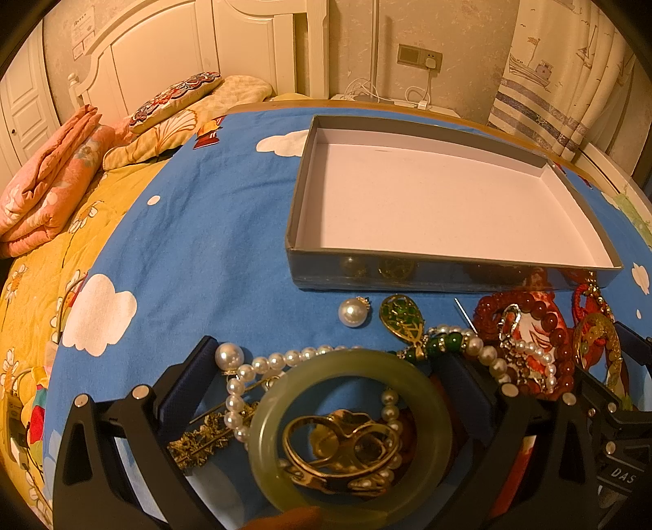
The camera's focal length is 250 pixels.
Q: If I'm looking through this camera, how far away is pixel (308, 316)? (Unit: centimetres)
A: 12.3
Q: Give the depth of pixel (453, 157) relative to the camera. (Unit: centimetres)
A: 22.0
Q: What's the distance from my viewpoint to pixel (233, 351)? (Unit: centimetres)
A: 10.3
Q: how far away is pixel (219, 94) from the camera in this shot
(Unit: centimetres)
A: 62.6
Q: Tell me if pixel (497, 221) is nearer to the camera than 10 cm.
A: Nope.
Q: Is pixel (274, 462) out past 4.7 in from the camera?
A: Nope.
